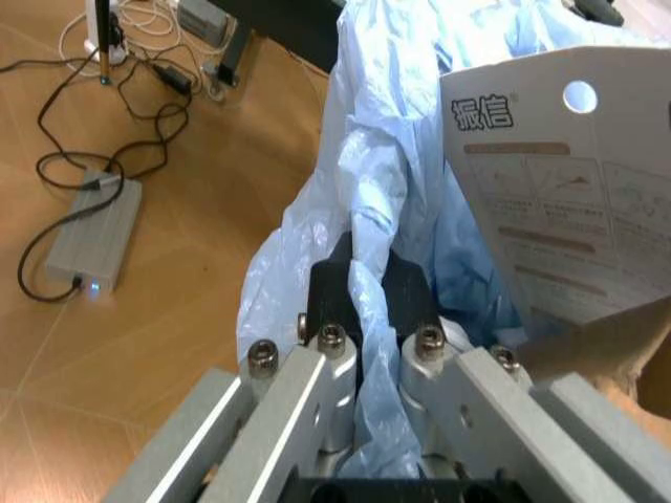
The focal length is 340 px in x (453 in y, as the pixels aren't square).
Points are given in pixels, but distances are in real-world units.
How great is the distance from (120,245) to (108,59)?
55.8 cm

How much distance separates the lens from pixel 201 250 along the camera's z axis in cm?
97.1

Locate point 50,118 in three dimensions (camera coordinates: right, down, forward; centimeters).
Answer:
(-81.3, -29.1, 96.3)

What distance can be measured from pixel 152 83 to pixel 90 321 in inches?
28.36

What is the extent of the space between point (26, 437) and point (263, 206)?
0.725m

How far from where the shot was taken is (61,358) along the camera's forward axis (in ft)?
2.329

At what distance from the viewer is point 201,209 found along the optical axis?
1038 millimetres

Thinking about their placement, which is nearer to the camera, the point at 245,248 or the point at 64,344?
the point at 64,344

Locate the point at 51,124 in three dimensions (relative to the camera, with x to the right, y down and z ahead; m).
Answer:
(-0.804, -0.277, 0.956)

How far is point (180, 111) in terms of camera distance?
3.907 ft

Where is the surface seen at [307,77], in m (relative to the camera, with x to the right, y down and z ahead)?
(-0.124, -0.649, 1.654)

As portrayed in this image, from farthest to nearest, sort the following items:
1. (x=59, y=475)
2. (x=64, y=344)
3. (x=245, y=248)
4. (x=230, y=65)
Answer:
(x=230, y=65) > (x=245, y=248) > (x=64, y=344) > (x=59, y=475)

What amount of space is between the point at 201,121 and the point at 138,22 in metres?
0.441

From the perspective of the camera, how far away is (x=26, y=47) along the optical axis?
41.01 inches

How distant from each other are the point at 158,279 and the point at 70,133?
444 millimetres

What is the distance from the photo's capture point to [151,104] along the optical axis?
1.149 m

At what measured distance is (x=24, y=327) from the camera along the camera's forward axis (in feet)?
2.329

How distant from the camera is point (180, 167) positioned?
3.535ft

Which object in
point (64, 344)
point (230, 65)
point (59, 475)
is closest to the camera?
point (59, 475)

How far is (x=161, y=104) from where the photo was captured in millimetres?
1170

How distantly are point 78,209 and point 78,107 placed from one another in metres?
0.347

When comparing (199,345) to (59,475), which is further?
(199,345)

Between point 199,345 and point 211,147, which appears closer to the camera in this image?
point 199,345
